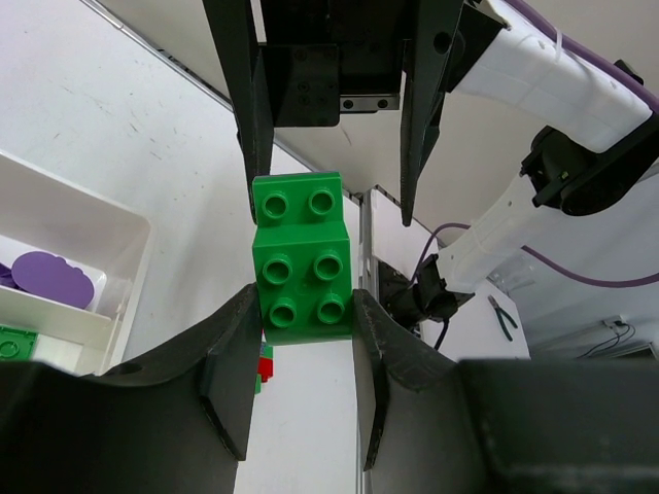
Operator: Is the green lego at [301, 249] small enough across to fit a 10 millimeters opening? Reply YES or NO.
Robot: NO
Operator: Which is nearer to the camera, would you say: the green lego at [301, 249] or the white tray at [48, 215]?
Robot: the green lego
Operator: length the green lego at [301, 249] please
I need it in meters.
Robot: 0.059 meters
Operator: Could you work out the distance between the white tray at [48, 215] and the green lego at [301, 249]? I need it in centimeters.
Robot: 30.9 centimeters
